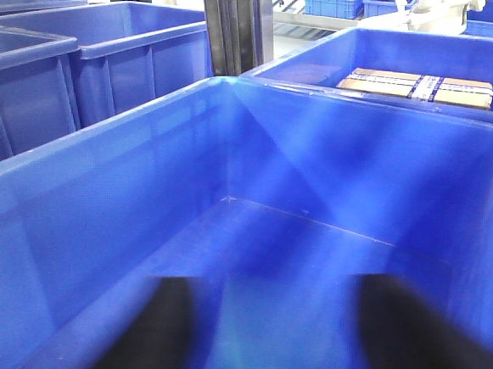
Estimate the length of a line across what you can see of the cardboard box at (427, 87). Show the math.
Actual span ≈ 25.1 cm
Opposite edges: (347, 76), (492, 96)
Span in the image = √((492 − 347)² + (96 − 76)²) = 146 px
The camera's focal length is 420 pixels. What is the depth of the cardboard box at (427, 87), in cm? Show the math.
Distance = focal length × actual span / span in the image = 420 × 25.1 / 146 = 72.2 cm
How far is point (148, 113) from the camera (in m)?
0.380
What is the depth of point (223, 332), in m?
0.368
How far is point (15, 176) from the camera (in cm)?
28.4
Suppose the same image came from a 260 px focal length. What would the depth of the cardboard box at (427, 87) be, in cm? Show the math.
Distance = focal length × actual span / span in the image = 260 × 25.1 / 146 = 44.7 cm
